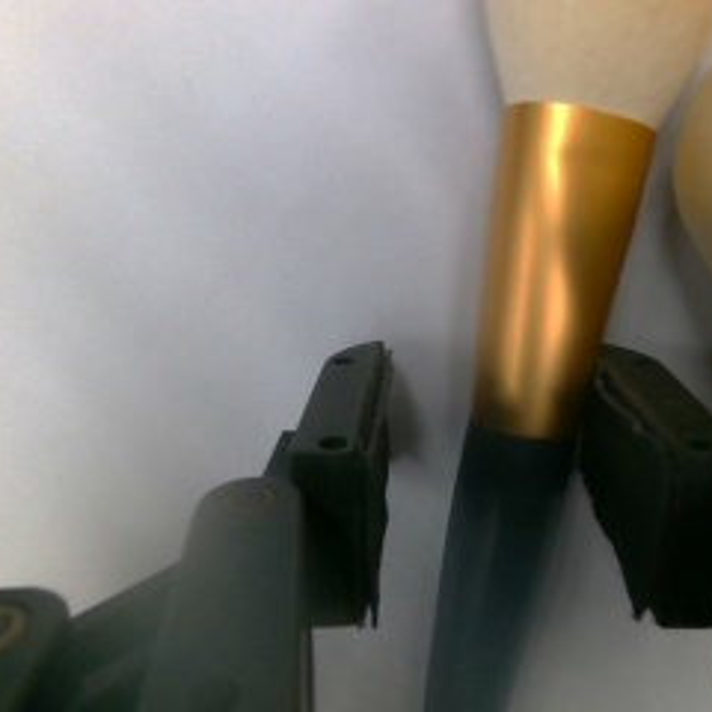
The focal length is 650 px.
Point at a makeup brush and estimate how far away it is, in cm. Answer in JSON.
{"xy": [597, 57], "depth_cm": 8.4}
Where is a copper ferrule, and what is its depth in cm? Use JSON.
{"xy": [571, 167], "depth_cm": 8.9}
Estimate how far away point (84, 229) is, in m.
0.106
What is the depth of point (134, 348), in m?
0.108
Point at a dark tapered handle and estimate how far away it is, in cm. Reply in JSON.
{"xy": [514, 467], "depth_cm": 9.3}
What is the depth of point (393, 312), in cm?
10.7
